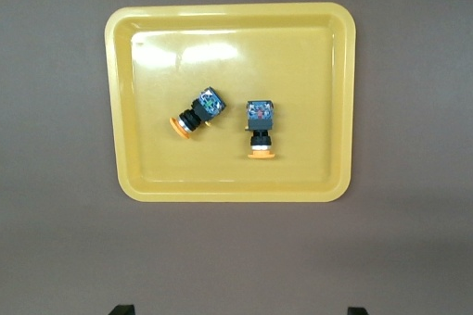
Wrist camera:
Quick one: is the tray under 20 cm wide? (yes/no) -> no
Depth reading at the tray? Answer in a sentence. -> Along the camera's viewing axis, the tray is 54.5 cm out.
